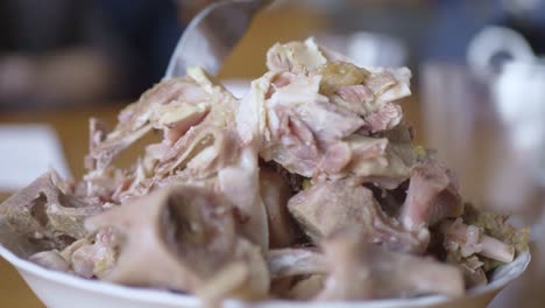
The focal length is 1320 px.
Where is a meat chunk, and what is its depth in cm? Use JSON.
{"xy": [175, 239], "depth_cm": 63.1}
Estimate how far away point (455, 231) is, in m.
0.706
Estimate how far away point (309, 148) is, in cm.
68.3
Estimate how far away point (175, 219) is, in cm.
63.8
